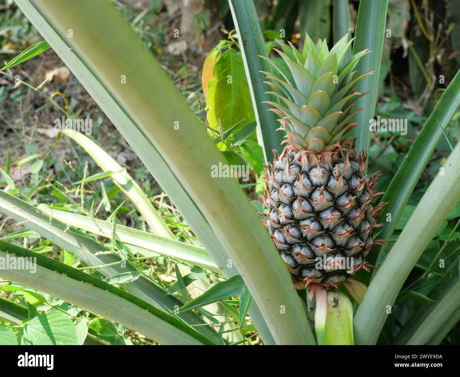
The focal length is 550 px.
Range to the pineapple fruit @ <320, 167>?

23.6 in from the camera.

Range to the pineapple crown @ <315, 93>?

23.3 in from the camera.

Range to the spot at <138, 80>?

15.5 in from the camera.

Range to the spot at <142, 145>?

23.2 in from the camera.

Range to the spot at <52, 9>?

14.7 in from the camera.

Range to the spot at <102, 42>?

15.1 in from the camera.

